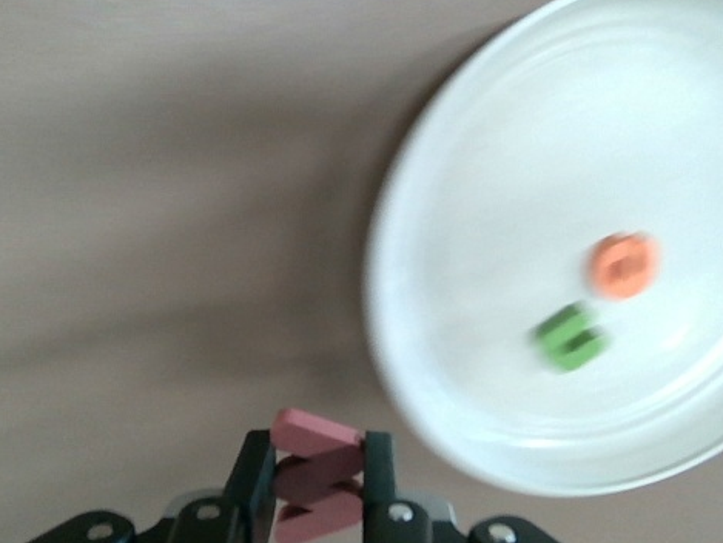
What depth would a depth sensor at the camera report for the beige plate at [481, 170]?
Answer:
21.4 cm
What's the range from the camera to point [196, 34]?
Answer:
19.0 cm
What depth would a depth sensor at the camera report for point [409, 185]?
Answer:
19.9 cm
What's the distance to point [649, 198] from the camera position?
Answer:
23.0 cm
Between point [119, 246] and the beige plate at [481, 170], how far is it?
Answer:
13.2 cm
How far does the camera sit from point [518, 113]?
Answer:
20.9 cm
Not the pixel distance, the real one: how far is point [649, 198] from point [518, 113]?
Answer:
6.6 cm
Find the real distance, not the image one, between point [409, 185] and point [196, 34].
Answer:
8.5 cm
